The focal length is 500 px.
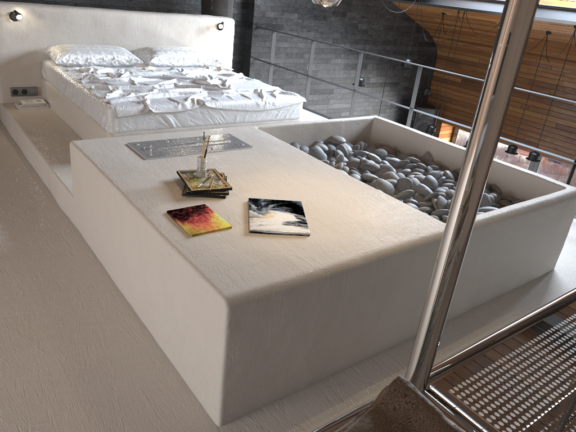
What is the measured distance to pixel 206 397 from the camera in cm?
193

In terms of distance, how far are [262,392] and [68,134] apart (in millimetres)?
3183

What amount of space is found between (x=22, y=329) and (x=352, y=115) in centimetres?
496

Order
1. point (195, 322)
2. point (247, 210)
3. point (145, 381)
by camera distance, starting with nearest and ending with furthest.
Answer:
point (195, 322)
point (145, 381)
point (247, 210)

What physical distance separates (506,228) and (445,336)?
0.67 meters

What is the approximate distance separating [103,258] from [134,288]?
1.65 feet

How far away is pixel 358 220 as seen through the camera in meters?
2.36

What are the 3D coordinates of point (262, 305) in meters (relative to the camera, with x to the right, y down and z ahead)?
(-0.09, 0.32, 1.76)

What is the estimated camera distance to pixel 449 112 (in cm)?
1048

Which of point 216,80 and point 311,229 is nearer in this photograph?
point 311,229

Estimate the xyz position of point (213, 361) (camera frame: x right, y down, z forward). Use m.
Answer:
(-0.27, 0.53, 1.81)

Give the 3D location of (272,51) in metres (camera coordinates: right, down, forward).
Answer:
(-0.23, -2.46, 7.51)

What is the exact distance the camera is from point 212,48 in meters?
5.95

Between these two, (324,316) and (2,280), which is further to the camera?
(2,280)

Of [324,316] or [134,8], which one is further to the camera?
[134,8]

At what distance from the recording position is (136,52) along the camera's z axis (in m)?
5.36

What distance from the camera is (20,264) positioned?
9.04ft

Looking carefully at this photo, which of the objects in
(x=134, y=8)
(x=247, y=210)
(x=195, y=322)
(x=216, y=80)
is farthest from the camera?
(x=134, y=8)

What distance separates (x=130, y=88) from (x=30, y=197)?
1.20m

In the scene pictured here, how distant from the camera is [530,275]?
315 cm

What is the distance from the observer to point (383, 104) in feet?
33.1

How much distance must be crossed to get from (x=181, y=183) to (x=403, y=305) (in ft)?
4.10

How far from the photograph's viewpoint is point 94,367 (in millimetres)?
2115
